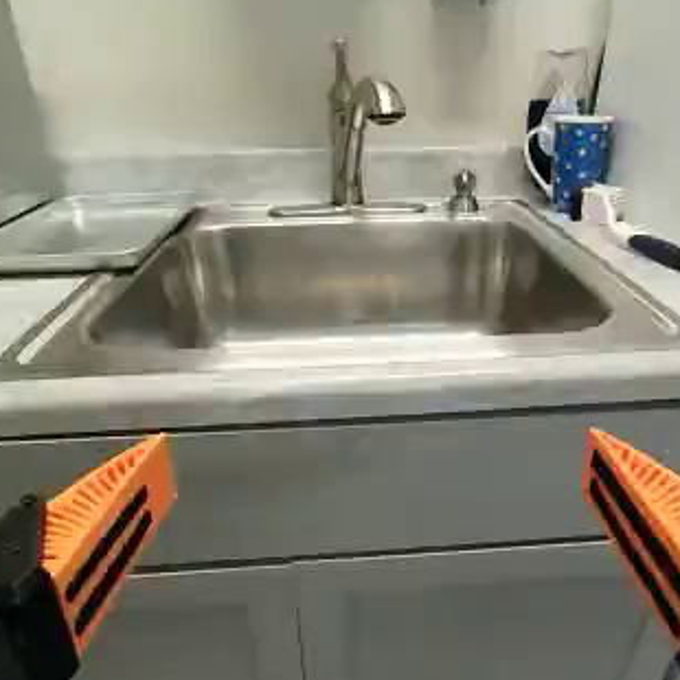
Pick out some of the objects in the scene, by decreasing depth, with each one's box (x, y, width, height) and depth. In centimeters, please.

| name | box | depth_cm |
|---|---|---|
| blue patterned mug | [540, 116, 74, 99] | 79.4 |
| metal faucet | [327, 37, 79, 169] | 63.2 |

